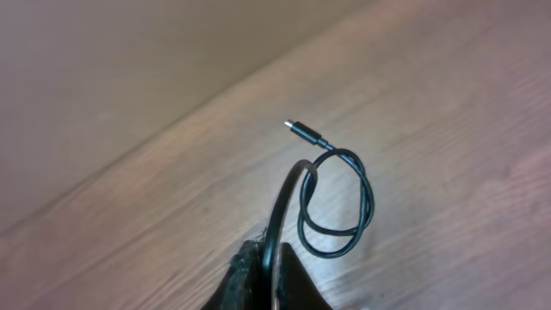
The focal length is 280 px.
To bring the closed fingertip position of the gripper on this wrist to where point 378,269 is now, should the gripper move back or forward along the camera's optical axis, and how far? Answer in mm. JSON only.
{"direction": "forward", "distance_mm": 301}

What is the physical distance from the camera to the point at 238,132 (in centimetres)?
51.2

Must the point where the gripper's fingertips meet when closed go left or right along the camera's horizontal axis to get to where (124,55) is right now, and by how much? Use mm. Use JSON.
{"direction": "left", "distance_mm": 207}

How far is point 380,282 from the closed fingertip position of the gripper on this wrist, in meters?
0.36

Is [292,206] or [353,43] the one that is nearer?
[292,206]

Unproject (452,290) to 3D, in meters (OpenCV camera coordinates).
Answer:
(0.238, 0.182, 0.367)

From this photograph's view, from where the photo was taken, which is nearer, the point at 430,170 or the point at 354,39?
the point at 430,170

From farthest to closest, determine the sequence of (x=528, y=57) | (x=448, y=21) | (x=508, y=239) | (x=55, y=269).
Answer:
(x=55, y=269)
(x=448, y=21)
(x=528, y=57)
(x=508, y=239)

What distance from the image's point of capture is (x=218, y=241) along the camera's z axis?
0.46 m

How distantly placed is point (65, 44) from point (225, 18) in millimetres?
210

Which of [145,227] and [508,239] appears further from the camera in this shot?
[145,227]

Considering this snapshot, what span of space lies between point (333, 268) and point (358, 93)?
0.937 ft

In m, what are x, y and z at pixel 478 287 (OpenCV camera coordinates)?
(0.268, 0.175, 0.361)

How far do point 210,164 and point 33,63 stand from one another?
27.9cm

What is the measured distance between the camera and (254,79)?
536 mm

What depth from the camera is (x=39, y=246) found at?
549 mm

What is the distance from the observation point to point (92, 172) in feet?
1.83

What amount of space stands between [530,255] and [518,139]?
0.517ft

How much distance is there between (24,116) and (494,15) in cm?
74.1

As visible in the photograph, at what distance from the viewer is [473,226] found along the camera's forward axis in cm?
38.2

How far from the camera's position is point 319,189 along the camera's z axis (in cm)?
44.7

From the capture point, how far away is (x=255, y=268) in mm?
73

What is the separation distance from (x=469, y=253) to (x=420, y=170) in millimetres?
127

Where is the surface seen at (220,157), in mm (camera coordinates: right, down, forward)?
(-95, 6, 506)

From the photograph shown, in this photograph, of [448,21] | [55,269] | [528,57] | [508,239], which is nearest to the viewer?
[508,239]

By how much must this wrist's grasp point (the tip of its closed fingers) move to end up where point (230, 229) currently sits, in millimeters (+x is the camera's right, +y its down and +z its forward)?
(-71, 91, 369)

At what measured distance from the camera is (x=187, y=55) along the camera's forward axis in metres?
0.44
